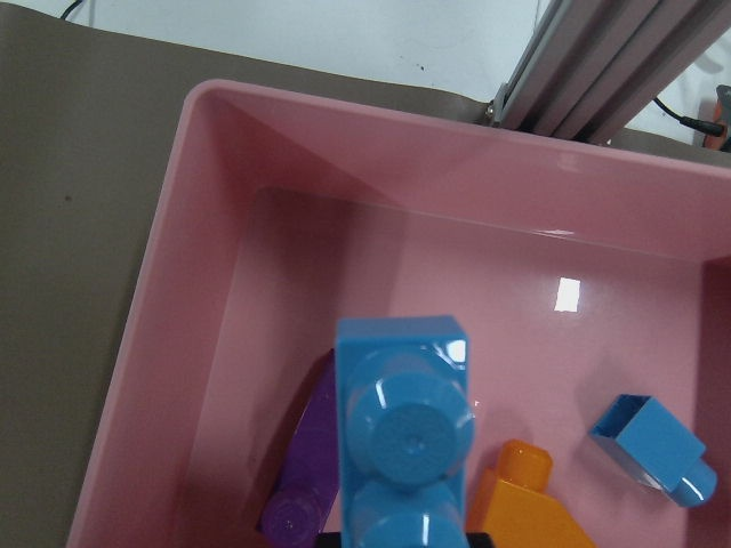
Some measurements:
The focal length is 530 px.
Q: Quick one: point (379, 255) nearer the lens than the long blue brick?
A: No
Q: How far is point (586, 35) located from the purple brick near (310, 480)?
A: It comes to 9.4 inches.
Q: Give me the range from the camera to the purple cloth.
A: I don't see any purple cloth in this image.
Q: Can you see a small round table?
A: No
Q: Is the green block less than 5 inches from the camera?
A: I don't see a green block.
